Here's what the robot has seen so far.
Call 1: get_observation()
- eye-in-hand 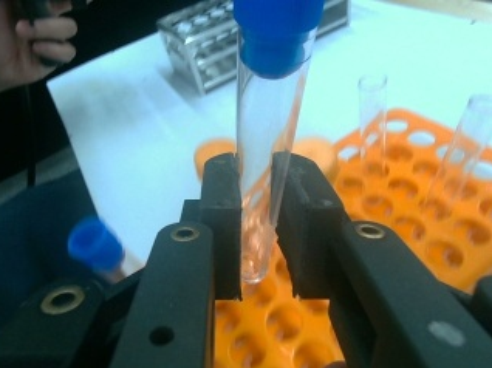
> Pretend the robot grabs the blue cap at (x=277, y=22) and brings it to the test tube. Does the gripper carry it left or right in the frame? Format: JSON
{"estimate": "right"}
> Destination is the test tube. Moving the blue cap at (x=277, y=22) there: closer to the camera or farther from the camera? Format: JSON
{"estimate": "farther"}
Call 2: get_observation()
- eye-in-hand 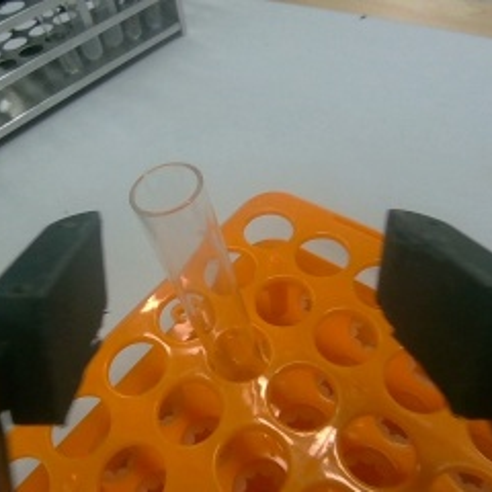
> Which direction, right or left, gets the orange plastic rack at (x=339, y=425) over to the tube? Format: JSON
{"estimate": "left"}
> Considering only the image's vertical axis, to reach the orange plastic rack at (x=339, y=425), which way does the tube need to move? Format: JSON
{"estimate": "down"}
